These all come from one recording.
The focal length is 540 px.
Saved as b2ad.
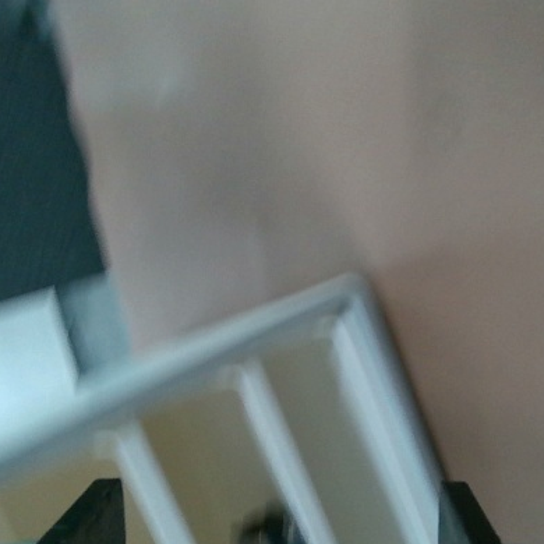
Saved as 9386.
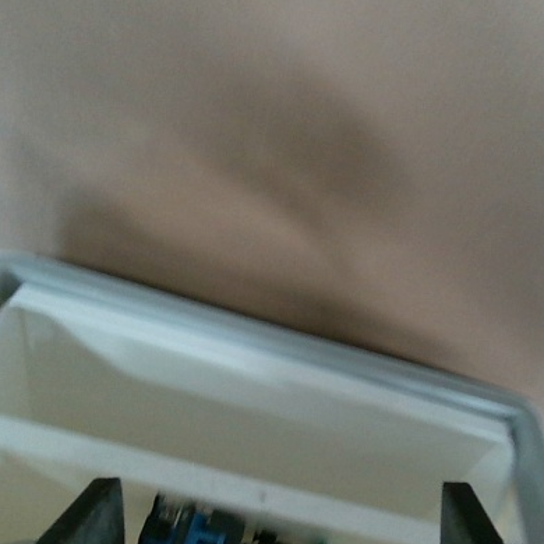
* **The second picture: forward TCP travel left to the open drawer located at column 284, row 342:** 10.8 cm
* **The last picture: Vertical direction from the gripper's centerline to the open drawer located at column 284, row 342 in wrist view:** up
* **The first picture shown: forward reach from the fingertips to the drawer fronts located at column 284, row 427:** 12.1 cm
